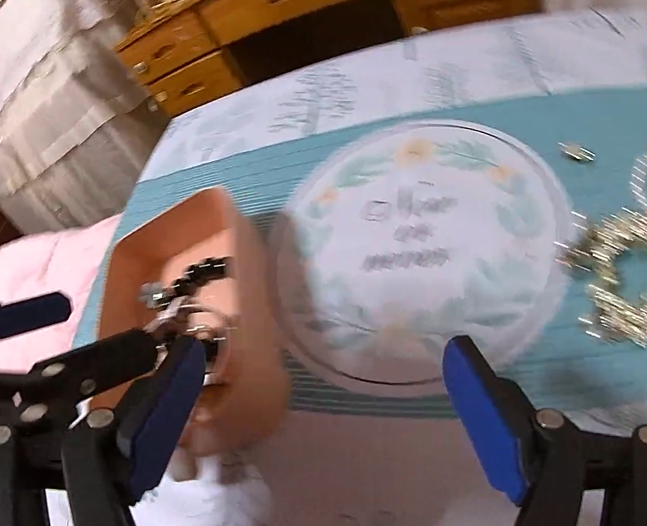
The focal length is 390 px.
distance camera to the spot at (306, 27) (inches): 34
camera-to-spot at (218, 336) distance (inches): 9
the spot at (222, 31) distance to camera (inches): 35
